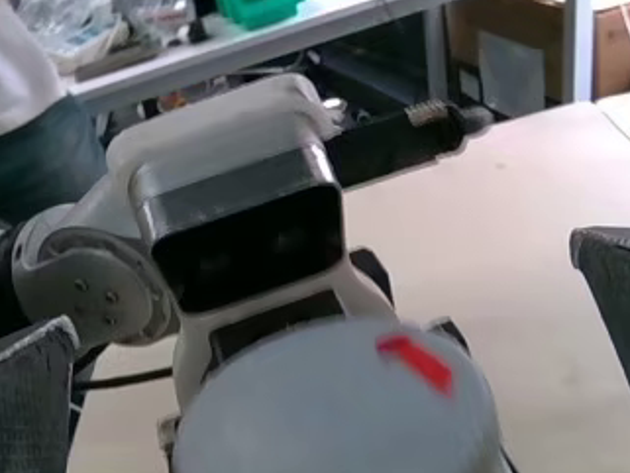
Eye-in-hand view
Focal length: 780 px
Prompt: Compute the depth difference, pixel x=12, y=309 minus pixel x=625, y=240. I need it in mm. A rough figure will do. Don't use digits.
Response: Two hundred ten millimetres.

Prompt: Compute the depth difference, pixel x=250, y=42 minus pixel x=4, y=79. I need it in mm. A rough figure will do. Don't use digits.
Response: Three hundred sixty-nine millimetres.

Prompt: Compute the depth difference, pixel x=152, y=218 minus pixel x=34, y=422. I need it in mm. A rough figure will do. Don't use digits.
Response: Eighty millimetres.

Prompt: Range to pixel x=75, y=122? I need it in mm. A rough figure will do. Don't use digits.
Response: One thousand one hundred sixty-one millimetres.

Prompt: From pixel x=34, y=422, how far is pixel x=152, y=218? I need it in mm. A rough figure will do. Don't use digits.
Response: Eighty-four millimetres.

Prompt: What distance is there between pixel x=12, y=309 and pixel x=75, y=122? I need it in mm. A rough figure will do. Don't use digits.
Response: Nine hundred thirteen millimetres.

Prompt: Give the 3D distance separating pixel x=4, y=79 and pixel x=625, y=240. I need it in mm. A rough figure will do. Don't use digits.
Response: One thousand ninety-seven millimetres.

